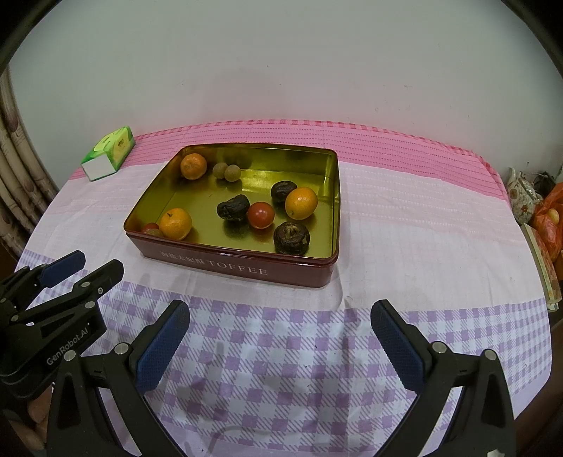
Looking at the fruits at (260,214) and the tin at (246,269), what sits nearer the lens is the tin.
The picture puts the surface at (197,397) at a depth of 146 millimetres.
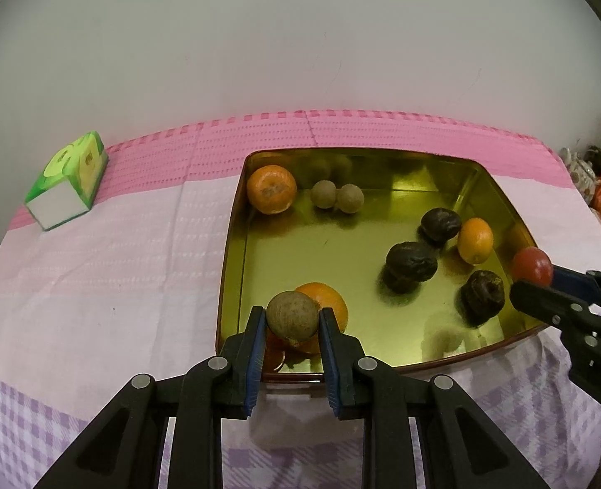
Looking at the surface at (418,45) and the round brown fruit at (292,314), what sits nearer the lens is the round brown fruit at (292,314).
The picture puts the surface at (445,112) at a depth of 368 millimetres.
